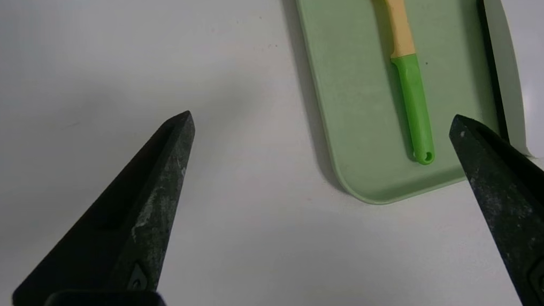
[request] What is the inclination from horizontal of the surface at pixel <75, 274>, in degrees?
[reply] around 57 deg
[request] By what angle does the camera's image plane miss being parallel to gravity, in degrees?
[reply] around 80 deg
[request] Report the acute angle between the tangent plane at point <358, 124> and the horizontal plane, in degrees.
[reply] around 1 deg
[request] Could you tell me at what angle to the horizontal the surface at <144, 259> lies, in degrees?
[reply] around 79 deg
